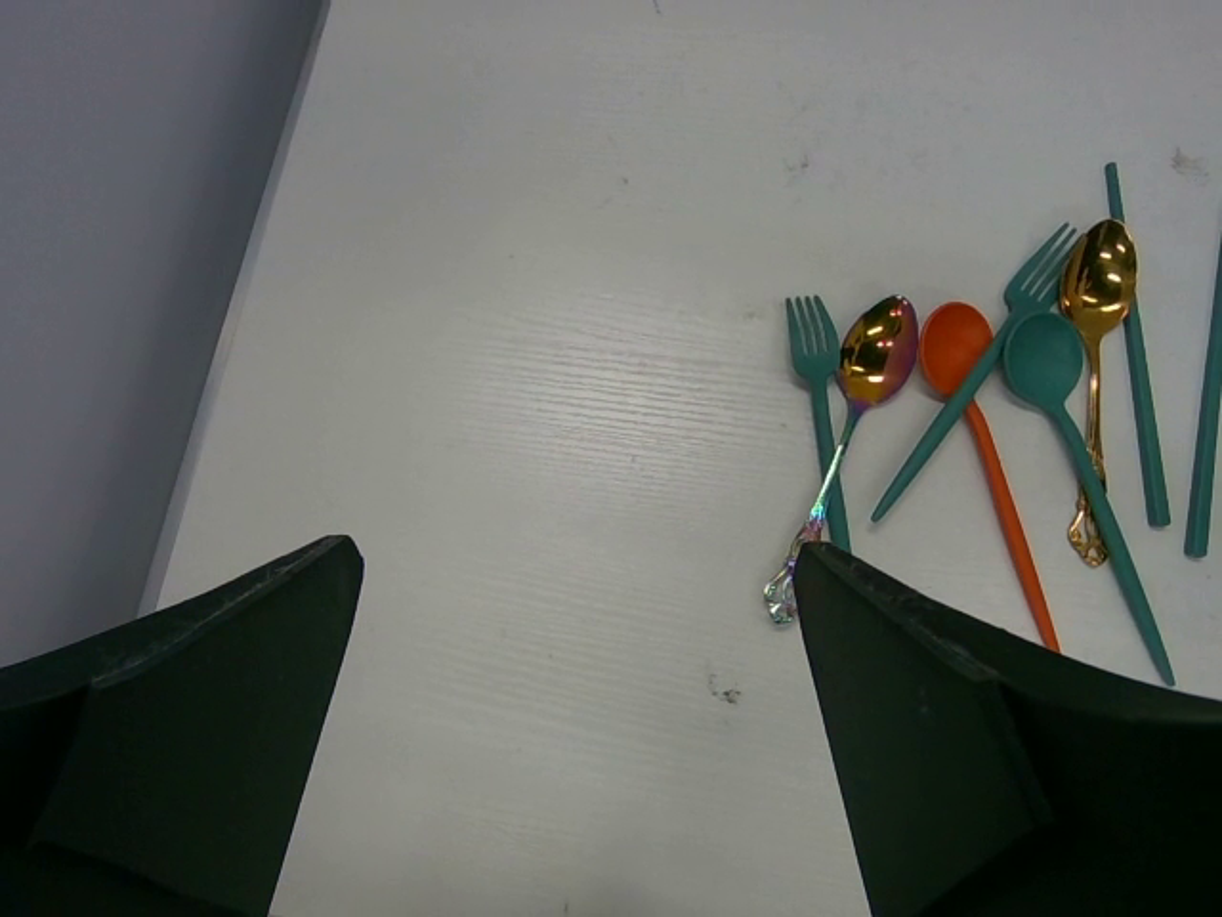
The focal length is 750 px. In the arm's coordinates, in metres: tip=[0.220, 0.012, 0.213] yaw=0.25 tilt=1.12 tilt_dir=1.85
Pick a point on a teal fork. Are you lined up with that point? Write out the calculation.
Teal fork: at (812, 383)
Spot straight below the gripper: (622, 610)
Offset right in the image ~ 0.091 m
Offset up in the image ~ 0.107 m
Image right, in the arm's axes = (cos(yaw), sin(yaw)) = (cos(0.25), sin(0.25)) = (0.969, 0.247)
Image up, in the arm's axes = (-sin(yaw), cos(yaw)) = (-0.247, 0.969)
Move = offset right * image right + offset up * image up = 0.091 * (0.969, 0.247) + 0.107 * (-0.247, 0.969) = (0.062, 0.126) m
New position = tip + move = (0.220, 0.012) + (0.062, 0.126) = (0.282, 0.138) m
Distance to move = sqrt(0.062**2 + 0.126**2) = 0.140 m
Lined up (within 0.02 m)? 0.140 >= 0.02, so no
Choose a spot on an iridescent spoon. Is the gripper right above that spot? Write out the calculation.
Iridescent spoon: at (875, 354)
Spot straight below the gripper: (622, 610)
Offset right in the image ~ 0.118 m
Offset up in the image ~ 0.114 m
Image right, in the arm's axes = (cos(yaw), sin(yaw)) = (cos(0.25), sin(0.25)) = (0.969, 0.247)
Image up, in the arm's axes = (-sin(yaw), cos(yaw)) = (-0.247, 0.969)
Move = offset right * image right + offset up * image up = 0.118 * (0.969, 0.247) + 0.114 * (-0.247, 0.969) = (0.086, 0.140) m
New position = tip + move = (0.220, 0.012) + (0.086, 0.140) = (0.306, 0.152) m
Distance to move = sqrt(0.086**2 + 0.140**2) = 0.164 m
Lined up (within 0.02 m)? 0.164 >= 0.02, so no
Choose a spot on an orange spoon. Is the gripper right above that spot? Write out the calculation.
Orange spoon: at (955, 344)
Spot straight below the gripper: (622, 610)
Offset right in the image ~ 0.158 m
Offset up in the image ~ 0.122 m
Image right, in the arm's axes = (cos(yaw), sin(yaw)) = (cos(0.25), sin(0.25)) = (0.969, 0.247)
Image up, in the arm's axes = (-sin(yaw), cos(yaw)) = (-0.247, 0.969)
Move = offset right * image right + offset up * image up = 0.158 * (0.969, 0.247) + 0.122 * (-0.247, 0.969) = (0.123, 0.157) m
New position = tip + move = (0.220, 0.012) + (0.123, 0.157) = (0.343, 0.169) m
Distance to move = sqrt(0.123**2 + 0.157**2) = 0.199 m
Lined up (within 0.02 m)? 0.199 >= 0.02, so no
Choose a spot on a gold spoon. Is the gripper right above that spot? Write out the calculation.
Gold spoon: at (1102, 277)
Spot straight below the gripper: (622, 610)
Offset right in the image ~ 0.227 m
Offset up in the image ~ 0.152 m
Image right, in the arm's axes = (cos(yaw), sin(yaw)) = (cos(0.25), sin(0.25)) = (0.969, 0.247)
Image up, in the arm's axes = (-sin(yaw), cos(yaw)) = (-0.247, 0.969)
Move = offset right * image right + offset up * image up = 0.227 * (0.969, 0.247) + 0.152 * (-0.247, 0.969) = (0.182, 0.203) m
New position = tip + move = (0.220, 0.012) + (0.182, 0.203) = (0.402, 0.215) m
Distance to move = sqrt(0.182**2 + 0.203**2) = 0.273 m
Lined up (within 0.02 m)? 0.273 >= 0.02, so no
